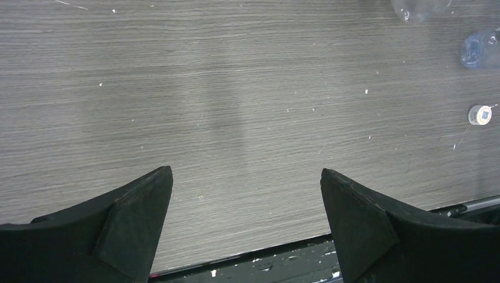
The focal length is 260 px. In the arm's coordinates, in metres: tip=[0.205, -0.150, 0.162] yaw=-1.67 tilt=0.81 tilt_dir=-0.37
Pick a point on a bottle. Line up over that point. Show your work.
Bottle: at (480, 52)
Going straight down, the gripper lands at: (210, 145)
Error right in the picture: about 0.388 m
Error up in the picture: about 0.127 m
Picture right, in the arm's axes = (cos(yaw), sin(yaw)) = (cos(-1.67), sin(-1.67)) = (-0.099, -0.995)
Picture up, in the arm's axes = (-sin(yaw), cos(yaw)) = (0.995, -0.099)
Move = error right * picture right + error up * picture up = 0.388 * (-0.099, -0.995) + 0.127 * (0.995, -0.099) = (0.088, -0.399) m
New position = tip + move = (0.205, -0.150) + (0.088, -0.399) = (0.293, -0.549) m
Distance to move = sqrt(0.088^2 + (-0.399)^2) = 0.409 m
Lined up to begin with (within 0.02 m)? 0.409 >= 0.02, so no
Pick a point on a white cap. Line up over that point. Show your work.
White cap: at (480, 113)
Going straight down, the gripper lands at: (210, 145)
Error right in the picture: about 0.399 m
Error up in the picture: about 0.040 m
Picture right, in the arm's axes = (cos(yaw), sin(yaw)) = (cos(-1.67), sin(-1.67)) = (-0.099, -0.995)
Picture up, in the arm's axes = (-sin(yaw), cos(yaw)) = (0.995, -0.099)
Move = error right * picture right + error up * picture up = 0.399 * (-0.099, -0.995) + 0.040 * (0.995, -0.099) = (0.000, -0.401) m
New position = tip + move = (0.205, -0.150) + (0.000, -0.401) = (0.205, -0.551) m
Distance to move = sqrt(0.000^2 + (-0.401)^2) = 0.401 m
Lined up to begin with (within 0.02 m)? 0.401 >= 0.02, so no
